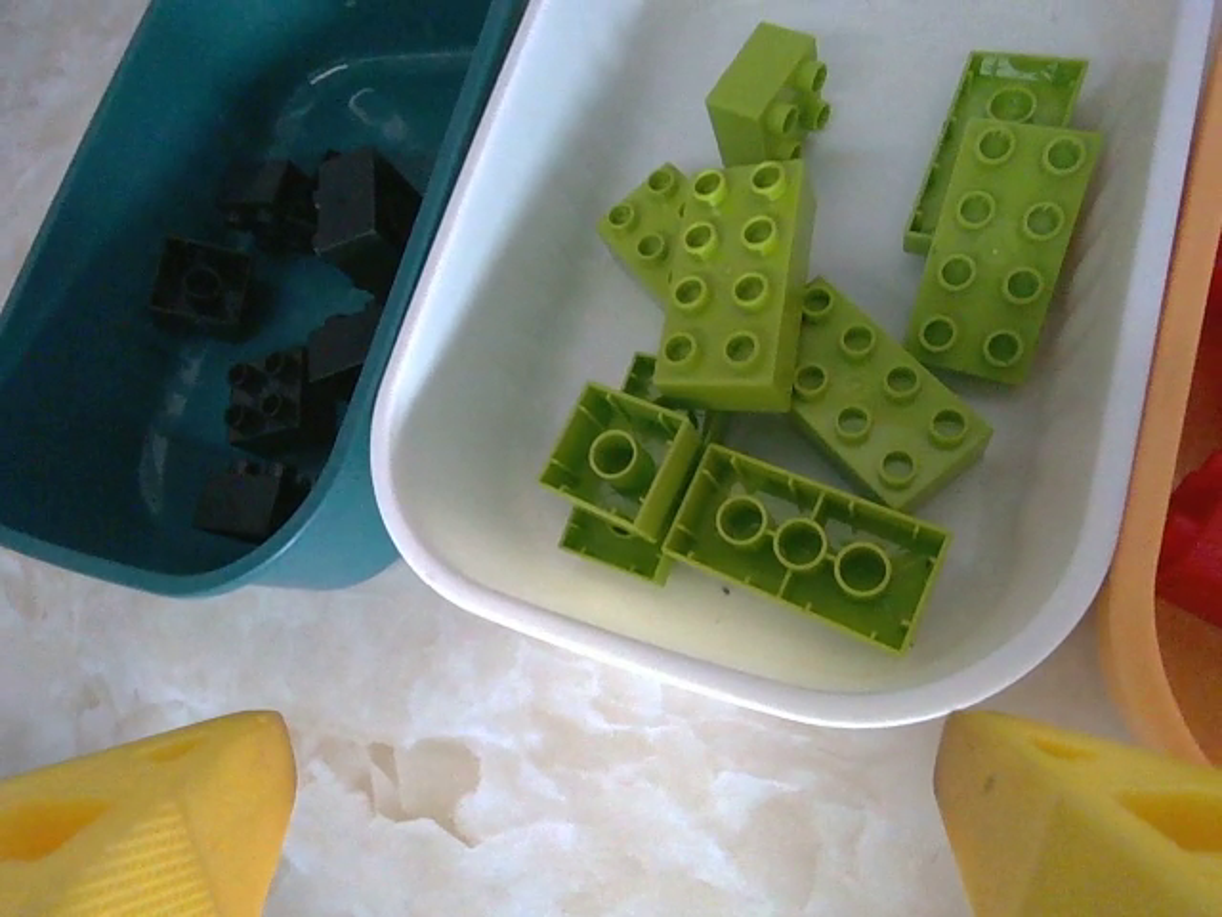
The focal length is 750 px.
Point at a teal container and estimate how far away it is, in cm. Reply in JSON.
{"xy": [111, 402], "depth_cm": 28.4}
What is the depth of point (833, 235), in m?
0.231
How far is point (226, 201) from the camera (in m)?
0.285
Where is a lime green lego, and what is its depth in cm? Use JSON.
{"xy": [1020, 176], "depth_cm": 18.8}
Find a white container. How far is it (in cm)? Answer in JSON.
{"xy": [524, 314], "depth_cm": 23.2}
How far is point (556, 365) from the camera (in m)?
0.244
